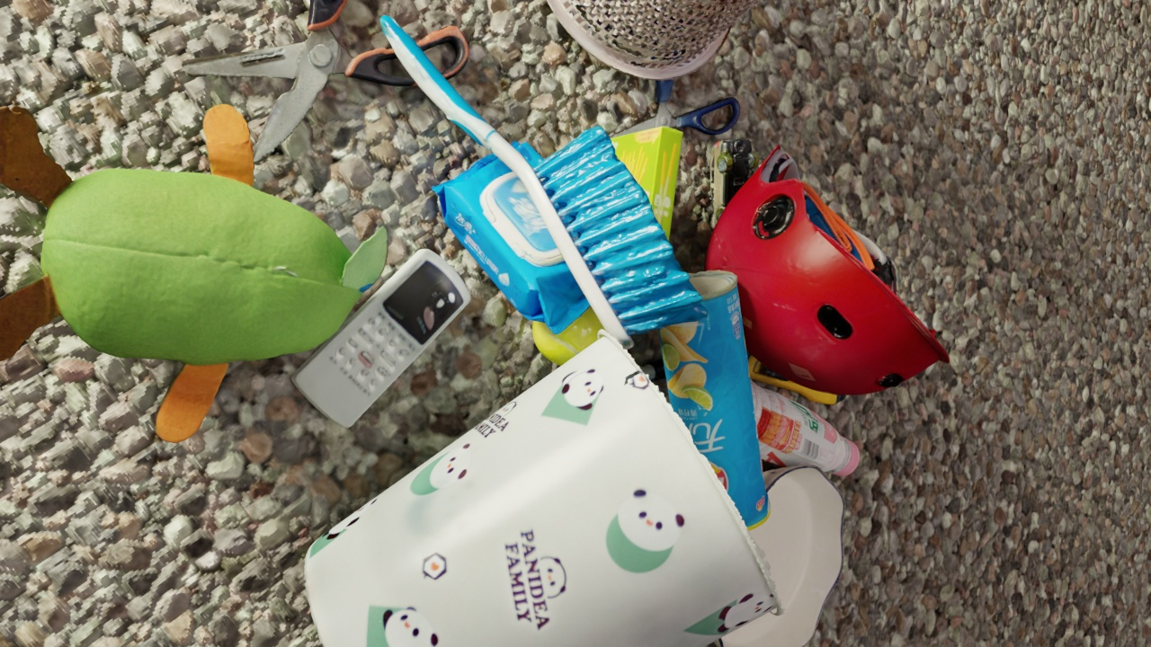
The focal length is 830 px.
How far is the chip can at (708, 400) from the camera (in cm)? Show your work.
Edge pixels: (713, 270), (749, 528)
Real size across the view: about 21.4 cm
Apparent size = sqrt((749 - 713)^2 + (528 - 270)^2) = 260 px
Distance from the camera = focal length * real size / apparent size = 830 * 21.4 / 260 = 68.3 cm
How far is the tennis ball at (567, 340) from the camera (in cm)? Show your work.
Edge pixels: (534, 343), (603, 327)
Real size across the view: about 5.9 cm
Apparent size = sqrt((603 - 534)^2 + (343 - 327)^2) = 71 px
Distance from the camera = focal length * real size / apparent size = 830 * 5.9 / 71 = 69.0 cm
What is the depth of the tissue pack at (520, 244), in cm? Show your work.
Edge pixels: (465, 170), (562, 332)
Real size across the view: about 15.1 cm
Apparent size = sqrt((562 - 465)^2 + (332 - 170)^2) = 189 px
Distance from the camera = focal length * real size / apparent size = 830 * 15.1 / 189 = 66.3 cm
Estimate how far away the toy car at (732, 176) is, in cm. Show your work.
Edge pixels: (713, 144), (716, 224)
Real size across the view: about 7.8 cm
Apparent size = sqrt((716 - 713)^2 + (224 - 144)^2) = 80 px
Distance from the camera = focal length * real size / apparent size = 830 * 7.8 / 80 = 80.9 cm
